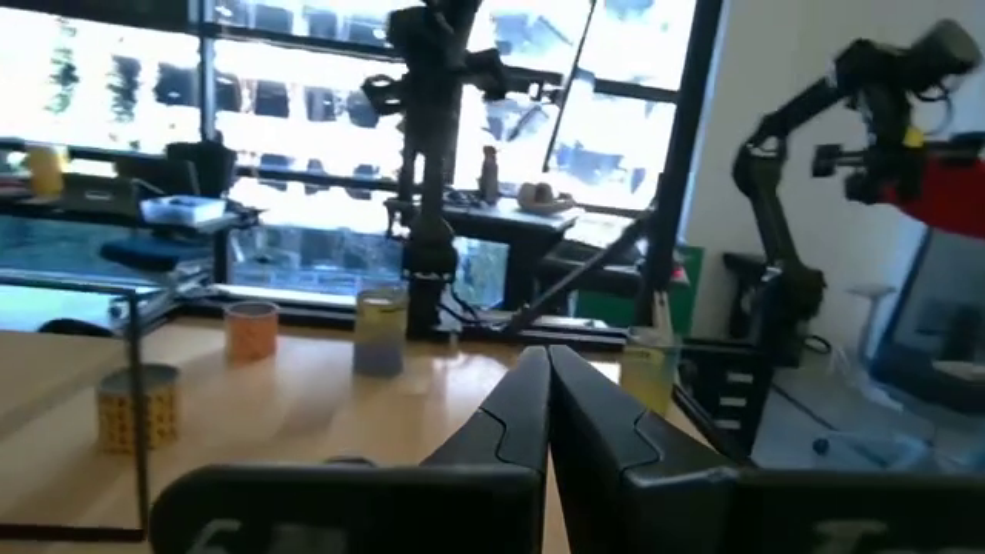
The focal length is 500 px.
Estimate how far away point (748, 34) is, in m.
3.027
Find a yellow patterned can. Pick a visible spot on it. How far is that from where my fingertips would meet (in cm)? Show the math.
Where the fingertips would meet: pixel (542, 368), depth ≈ 11.0 cm
Yellow patterned can: pixel (651, 351), depth ≈ 58.7 cm
Forward = object depth - fingertip depth = 58.7 - 11.0 = 47.7 cm
Right of the fingertips ≈ 17.3 cm
Down from the fingertips ≈ 6.4 cm
Total distance = √(forward² + right² + down²) = √(47.7² + 17.3² + 6.4²) = 51.1 cm
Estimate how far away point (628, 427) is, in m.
0.069
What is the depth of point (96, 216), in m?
1.710
